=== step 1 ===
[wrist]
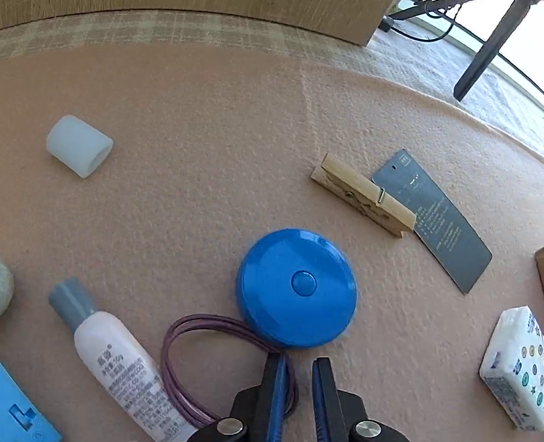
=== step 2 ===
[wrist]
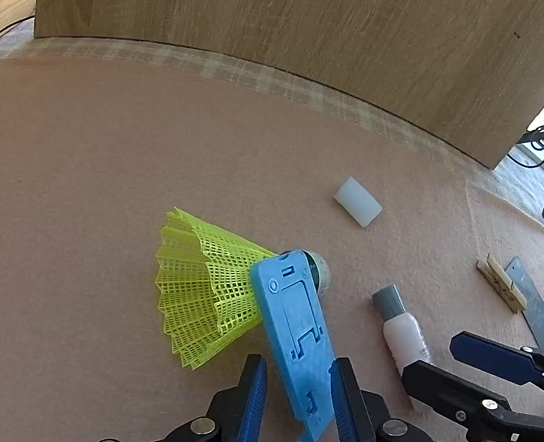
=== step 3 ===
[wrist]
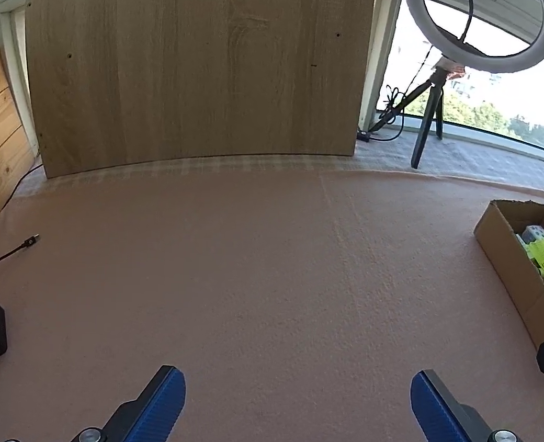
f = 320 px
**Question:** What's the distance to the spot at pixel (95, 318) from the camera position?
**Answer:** Around 29.2 cm.

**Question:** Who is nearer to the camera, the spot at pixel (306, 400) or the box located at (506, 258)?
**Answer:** The spot at pixel (306, 400).

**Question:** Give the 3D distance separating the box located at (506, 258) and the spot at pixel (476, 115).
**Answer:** Around 51.0 cm.

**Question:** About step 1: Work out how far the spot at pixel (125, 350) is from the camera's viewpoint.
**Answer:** Around 9.2 cm.

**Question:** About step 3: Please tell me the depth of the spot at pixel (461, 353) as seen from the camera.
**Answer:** Around 27.1 cm.

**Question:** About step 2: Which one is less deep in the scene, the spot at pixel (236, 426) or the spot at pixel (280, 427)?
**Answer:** The spot at pixel (236, 426).

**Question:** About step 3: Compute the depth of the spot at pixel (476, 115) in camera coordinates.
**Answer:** Around 67.0 cm.

